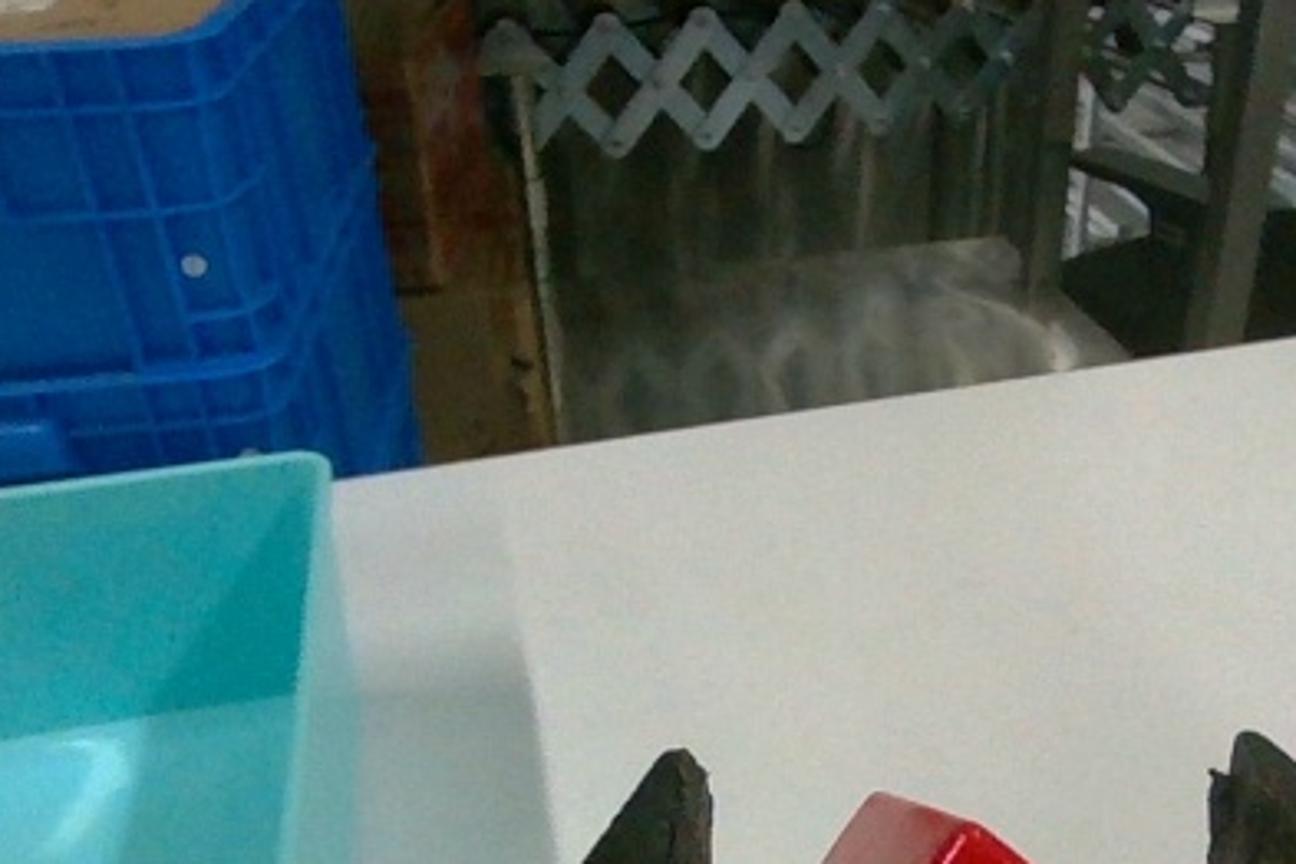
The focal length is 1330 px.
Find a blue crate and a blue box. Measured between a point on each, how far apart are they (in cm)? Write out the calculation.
Blue crate: pixel (61, 209), depth ~ 61.4 cm
Blue box: pixel (47, 713), depth ~ 48.5 cm
Difference in the image plane ~ 22.8 cm
Depth difference = 61.4 - 48.5 = 12.9 cm
Distance = sqrt(difference in the image plane**2 + depth difference**2) = sqrt(22.8**2 + 12.9**2) = 26.2 cm
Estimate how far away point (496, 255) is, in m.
1.174
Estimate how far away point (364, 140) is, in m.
0.959
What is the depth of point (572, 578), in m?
0.592
